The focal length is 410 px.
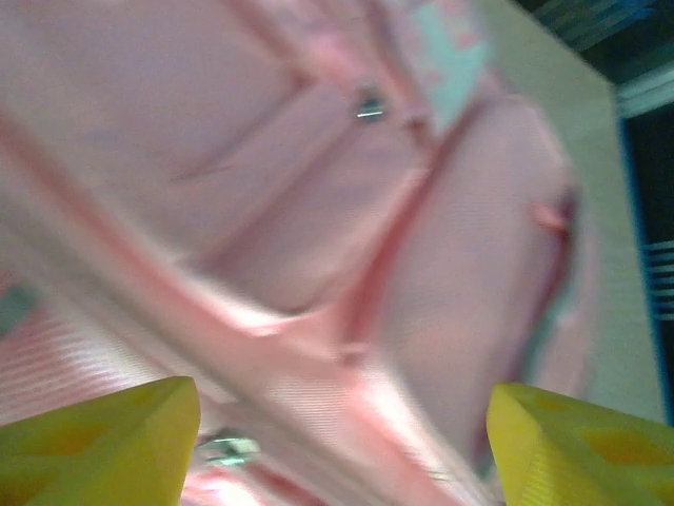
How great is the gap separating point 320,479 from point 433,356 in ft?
0.219

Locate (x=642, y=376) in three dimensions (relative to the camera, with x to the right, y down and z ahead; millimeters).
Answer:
(407, 165, 539)

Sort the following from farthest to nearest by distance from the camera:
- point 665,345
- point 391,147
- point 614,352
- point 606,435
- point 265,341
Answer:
1. point 665,345
2. point 614,352
3. point 391,147
4. point 265,341
5. point 606,435

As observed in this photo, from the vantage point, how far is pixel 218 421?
145 millimetres

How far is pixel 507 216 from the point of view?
0.232 meters

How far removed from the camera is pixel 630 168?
0.691 m

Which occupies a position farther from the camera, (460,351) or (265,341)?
(460,351)

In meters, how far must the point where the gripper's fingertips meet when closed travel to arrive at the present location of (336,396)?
0.070

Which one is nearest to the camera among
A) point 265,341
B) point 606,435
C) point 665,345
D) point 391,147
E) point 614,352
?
point 606,435

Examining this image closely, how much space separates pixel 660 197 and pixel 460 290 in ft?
2.161

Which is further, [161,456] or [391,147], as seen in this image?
[391,147]

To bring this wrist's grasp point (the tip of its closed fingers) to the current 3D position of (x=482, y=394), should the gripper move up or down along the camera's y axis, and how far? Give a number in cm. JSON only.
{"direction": "down", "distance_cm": 3.2}

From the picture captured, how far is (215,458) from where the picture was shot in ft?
0.470

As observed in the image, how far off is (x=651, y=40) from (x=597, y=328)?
1.426 feet

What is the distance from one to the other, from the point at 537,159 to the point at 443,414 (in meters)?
0.183

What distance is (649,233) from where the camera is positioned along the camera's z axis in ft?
2.157

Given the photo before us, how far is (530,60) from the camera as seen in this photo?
50.8cm

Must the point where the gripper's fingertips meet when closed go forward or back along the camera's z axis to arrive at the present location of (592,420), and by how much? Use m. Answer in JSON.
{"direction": "back", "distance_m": 0.022}

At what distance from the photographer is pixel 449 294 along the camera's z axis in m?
0.189

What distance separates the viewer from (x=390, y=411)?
162 mm

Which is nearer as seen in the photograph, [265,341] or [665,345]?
[265,341]

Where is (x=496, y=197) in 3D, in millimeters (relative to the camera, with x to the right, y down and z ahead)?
(89, -31, 228)

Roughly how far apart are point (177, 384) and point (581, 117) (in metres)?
0.657

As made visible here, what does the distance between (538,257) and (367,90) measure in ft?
0.481

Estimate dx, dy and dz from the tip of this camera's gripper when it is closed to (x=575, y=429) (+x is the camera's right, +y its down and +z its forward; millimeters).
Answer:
(39, -4, -25)

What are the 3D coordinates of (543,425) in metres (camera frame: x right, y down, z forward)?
(0.036, 0.030, 0.070)

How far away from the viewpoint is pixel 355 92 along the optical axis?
0.178 meters
